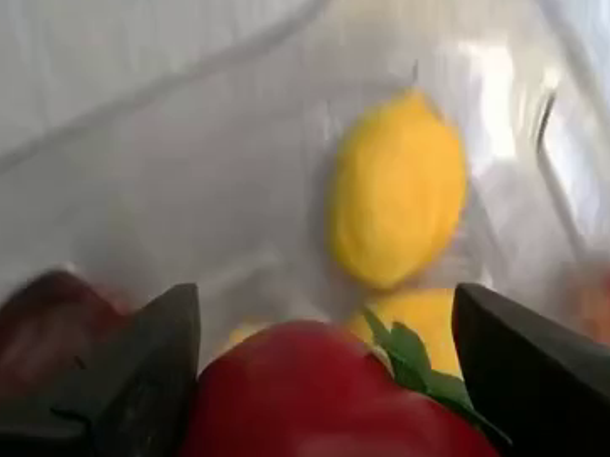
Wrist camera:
- sideways move to the yellow lemon at (x=398, y=174): right 3 cm
- TCP approach offset of the yellow lemon at (x=398, y=174): 9 cm
- the red fruit at (x=315, y=440) z distance from camera: 7 cm
